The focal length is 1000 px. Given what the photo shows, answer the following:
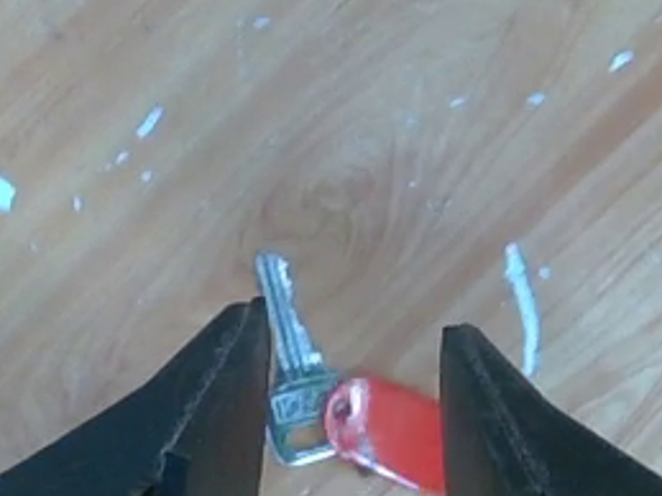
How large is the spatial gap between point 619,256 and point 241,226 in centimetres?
10.0

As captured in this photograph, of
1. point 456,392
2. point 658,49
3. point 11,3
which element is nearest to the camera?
point 456,392

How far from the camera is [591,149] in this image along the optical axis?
26.4 centimetres

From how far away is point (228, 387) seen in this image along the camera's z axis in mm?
113

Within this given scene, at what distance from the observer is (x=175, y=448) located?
93 mm

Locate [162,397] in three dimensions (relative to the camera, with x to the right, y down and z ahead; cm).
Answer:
(-1.8, 1.6, 10.8)

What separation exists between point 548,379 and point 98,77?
138mm

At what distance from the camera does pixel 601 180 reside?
0.264 m

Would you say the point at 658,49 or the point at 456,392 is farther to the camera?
the point at 658,49

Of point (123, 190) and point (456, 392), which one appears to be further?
point (123, 190)

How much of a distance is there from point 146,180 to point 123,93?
2.2cm

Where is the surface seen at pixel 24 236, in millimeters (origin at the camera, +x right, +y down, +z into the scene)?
(-75, -3, 246)

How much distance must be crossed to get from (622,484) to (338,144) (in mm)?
178

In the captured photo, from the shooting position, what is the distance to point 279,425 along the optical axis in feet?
0.827

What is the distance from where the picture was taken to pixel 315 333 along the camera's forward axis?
9.99 inches

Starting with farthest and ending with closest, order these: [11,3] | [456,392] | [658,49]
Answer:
[658,49] > [11,3] > [456,392]

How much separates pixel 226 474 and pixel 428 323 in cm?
15.4

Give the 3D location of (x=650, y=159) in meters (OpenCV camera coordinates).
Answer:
(0.086, -0.024, 0.266)

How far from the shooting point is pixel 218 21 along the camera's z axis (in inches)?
9.95

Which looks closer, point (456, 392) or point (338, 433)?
point (456, 392)

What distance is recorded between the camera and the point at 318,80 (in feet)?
0.838

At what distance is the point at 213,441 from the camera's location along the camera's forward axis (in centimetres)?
9.9

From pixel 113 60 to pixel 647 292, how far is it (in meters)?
0.151
